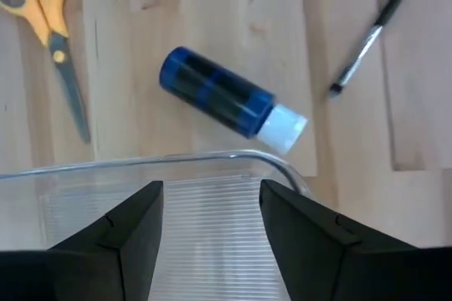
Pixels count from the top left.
### Relative to the thin dark-handled paintbrush at 366,47, is a rightward gripper move in the camera view a move toward or away from it?
A) toward B) away from
A

### To get the thin dark-handled paintbrush at 366,47 sliding toward the blue paint tube at 218,92, which side of it do I hit, left or right, camera view?
A) right B) left
A

